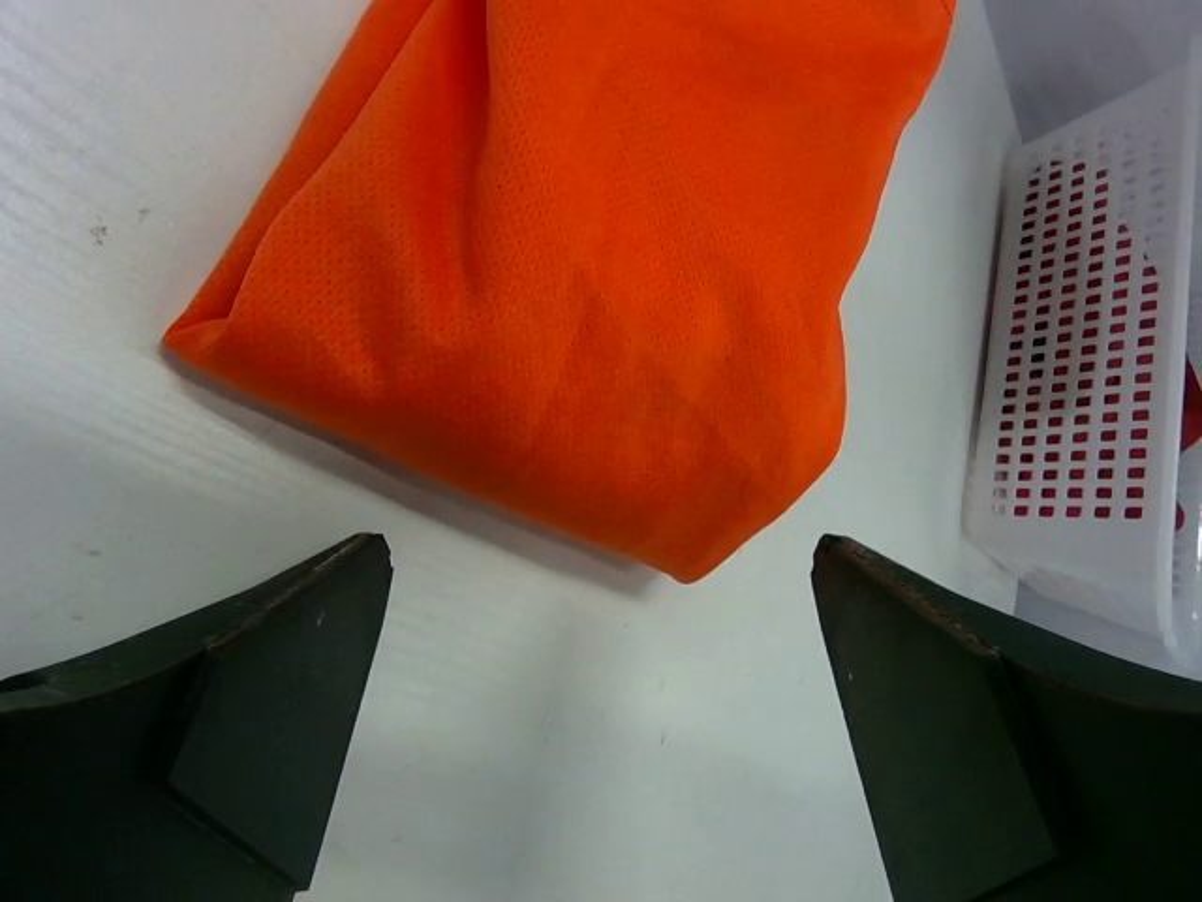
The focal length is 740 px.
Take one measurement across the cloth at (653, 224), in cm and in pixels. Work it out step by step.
True span ≈ 11.9 cm
Endpoints: (323, 87), (838, 301)
Span in the image = √((838 - 323)² + (301 - 87)²) = 558 px
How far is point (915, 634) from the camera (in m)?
0.10
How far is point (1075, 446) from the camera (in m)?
0.40
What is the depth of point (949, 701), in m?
0.09
